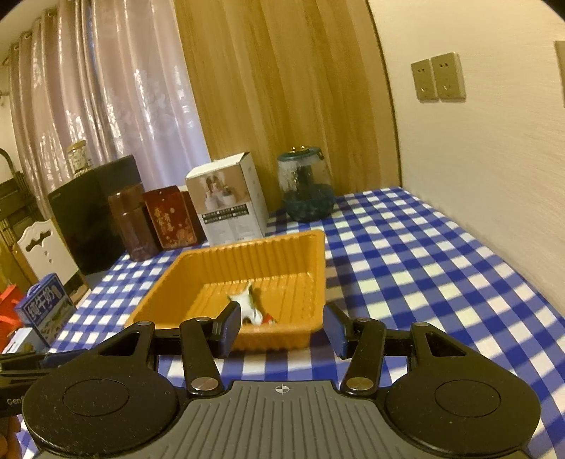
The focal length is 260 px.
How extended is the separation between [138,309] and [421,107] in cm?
66.6

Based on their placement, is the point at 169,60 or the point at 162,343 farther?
the point at 169,60

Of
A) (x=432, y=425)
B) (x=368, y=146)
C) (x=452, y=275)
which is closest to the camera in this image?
(x=432, y=425)

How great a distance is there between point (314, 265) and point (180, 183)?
1.358 meters

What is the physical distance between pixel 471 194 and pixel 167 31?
5.568 ft

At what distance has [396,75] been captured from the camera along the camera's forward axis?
52.0 centimetres

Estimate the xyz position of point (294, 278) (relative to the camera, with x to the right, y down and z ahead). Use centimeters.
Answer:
(2.0, 5.6, 43.6)

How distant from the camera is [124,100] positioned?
4.108 feet

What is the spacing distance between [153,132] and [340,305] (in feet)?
4.997

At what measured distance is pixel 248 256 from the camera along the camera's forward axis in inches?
17.76

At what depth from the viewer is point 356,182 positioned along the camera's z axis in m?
0.700

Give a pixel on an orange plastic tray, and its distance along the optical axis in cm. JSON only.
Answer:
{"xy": [170, 282], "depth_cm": 41.6}

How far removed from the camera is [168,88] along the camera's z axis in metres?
1.255

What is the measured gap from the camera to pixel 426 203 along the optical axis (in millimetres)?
559

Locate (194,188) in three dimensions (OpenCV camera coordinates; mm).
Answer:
(-192, -123, 550)

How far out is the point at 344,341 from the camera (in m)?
0.088

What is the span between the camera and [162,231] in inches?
24.87

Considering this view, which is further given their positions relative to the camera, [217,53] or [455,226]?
[217,53]
